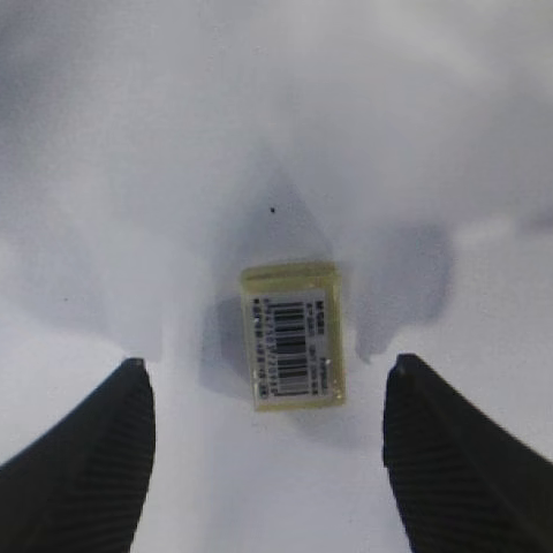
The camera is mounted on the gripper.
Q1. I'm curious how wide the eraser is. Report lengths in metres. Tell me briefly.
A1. The physical width of the eraser comes out to 0.021 m.

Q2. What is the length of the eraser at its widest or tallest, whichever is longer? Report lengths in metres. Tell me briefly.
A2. At its longest, the eraser measures roughly 0.033 m.

